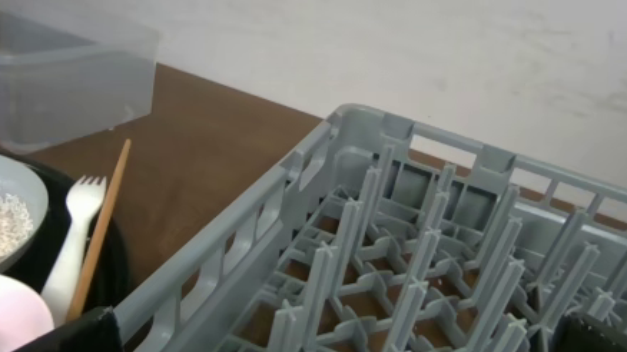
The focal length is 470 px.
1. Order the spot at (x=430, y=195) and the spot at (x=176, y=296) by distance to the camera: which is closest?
the spot at (x=176, y=296)
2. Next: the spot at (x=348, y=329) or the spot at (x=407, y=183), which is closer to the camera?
the spot at (x=348, y=329)
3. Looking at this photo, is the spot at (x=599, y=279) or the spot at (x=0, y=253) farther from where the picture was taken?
the spot at (x=599, y=279)
